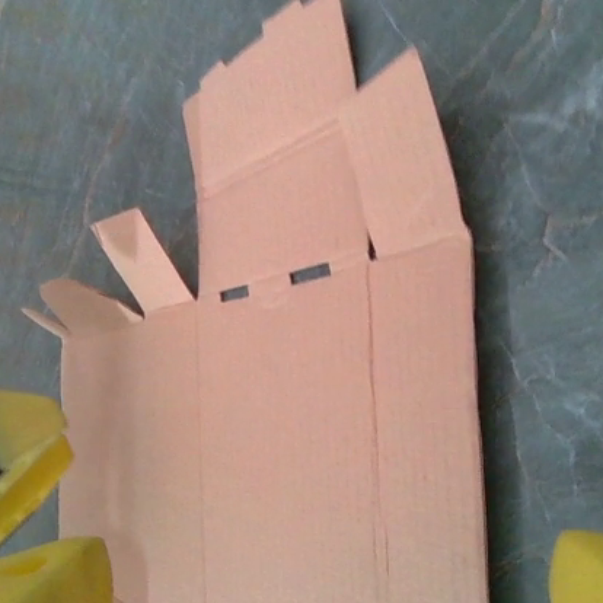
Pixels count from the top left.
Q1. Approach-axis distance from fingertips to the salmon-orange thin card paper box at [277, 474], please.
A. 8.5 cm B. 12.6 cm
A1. A

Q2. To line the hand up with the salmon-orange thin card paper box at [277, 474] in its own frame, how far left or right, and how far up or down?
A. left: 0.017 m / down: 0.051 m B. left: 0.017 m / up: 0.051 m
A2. A

